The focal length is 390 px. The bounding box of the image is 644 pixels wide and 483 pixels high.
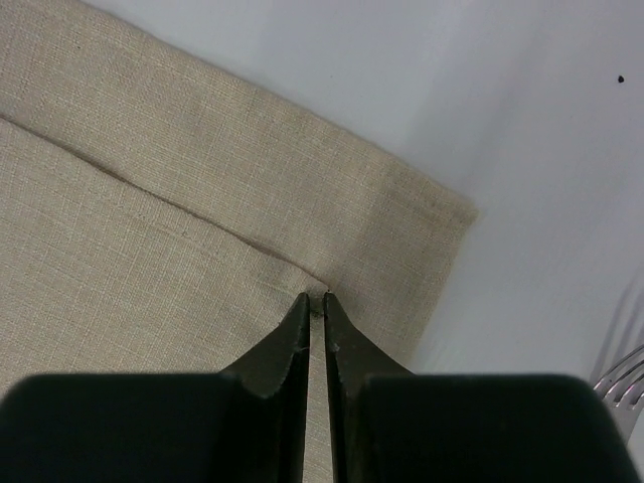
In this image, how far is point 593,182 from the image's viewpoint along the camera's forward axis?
151 millimetres

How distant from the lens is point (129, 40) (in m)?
0.14

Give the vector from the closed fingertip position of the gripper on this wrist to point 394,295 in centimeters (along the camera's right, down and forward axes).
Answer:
(3.2, 0.0, 0.9)

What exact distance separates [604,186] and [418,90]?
0.08 meters

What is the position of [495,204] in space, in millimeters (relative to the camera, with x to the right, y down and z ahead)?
(68, -15, 152)

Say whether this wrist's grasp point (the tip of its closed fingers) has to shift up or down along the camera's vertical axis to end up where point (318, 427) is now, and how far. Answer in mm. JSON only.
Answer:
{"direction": "down", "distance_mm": 58}

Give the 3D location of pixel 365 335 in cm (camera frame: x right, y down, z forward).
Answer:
(1.2, 2.4, 10.1)

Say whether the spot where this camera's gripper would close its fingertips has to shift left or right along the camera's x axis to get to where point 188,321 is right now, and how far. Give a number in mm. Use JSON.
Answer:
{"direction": "left", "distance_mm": 51}

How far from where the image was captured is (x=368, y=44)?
0.462 feet

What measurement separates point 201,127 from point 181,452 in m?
0.13

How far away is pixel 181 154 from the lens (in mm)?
146

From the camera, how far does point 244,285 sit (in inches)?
6.09

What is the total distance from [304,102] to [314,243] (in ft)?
0.17

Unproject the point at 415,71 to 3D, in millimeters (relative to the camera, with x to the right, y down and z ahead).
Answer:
(35, -62, 143)

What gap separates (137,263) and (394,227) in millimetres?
101

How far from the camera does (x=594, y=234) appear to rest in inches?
6.08

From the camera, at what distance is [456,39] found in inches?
5.55

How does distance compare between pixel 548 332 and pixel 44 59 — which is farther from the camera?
pixel 548 332

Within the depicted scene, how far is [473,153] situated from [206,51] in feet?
0.34

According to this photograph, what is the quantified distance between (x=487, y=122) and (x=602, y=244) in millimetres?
68

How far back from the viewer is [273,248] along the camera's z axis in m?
0.15

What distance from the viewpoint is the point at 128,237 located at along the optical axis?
0.494ft

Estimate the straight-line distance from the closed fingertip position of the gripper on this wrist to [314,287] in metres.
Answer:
0.007
